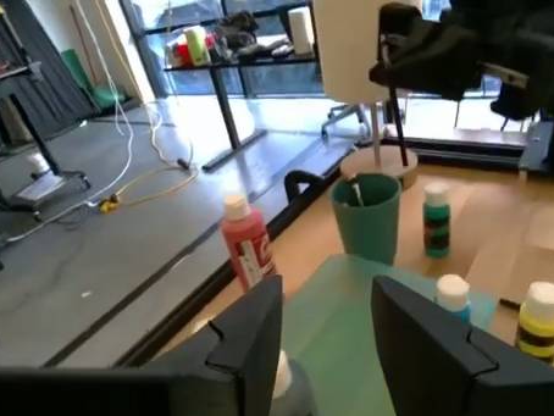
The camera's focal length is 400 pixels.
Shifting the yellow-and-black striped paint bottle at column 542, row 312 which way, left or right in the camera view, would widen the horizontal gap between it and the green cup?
right
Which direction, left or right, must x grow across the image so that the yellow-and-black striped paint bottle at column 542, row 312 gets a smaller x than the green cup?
left
